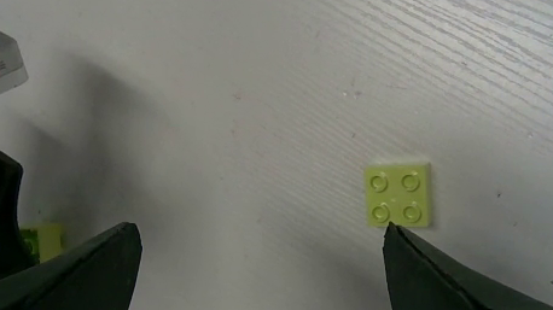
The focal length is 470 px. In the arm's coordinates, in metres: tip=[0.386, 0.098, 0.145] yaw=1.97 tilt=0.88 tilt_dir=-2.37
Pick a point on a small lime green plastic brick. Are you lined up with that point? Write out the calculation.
Small lime green plastic brick: pixel (397, 187)
Spot straight below the gripper: (363, 194)
Error right in the image ≈ 0.021 m
Error up in the image ≈ 0.007 m
Image right, in the arm's axes = (cos(yaw), sin(yaw)) = (cos(1.97), sin(1.97)) = (-0.389, 0.921)
Image up, in the arm's axes = (-sin(yaw), cos(yaw)) = (-0.921, -0.389)
Move = error right × image right + error up × image up = 0.021 × (-0.389, 0.921) + 0.007 × (-0.921, -0.389) = (-0.015, 0.017) m
Target = tip + move = (0.386, 0.098) + (-0.015, 0.017) = (0.371, 0.115) m
Length of the move = √((-0.015)² + 0.017²) = 0.023 m
Lined up (within 0.02 m)? 0.023 ≥ 0.02, so no
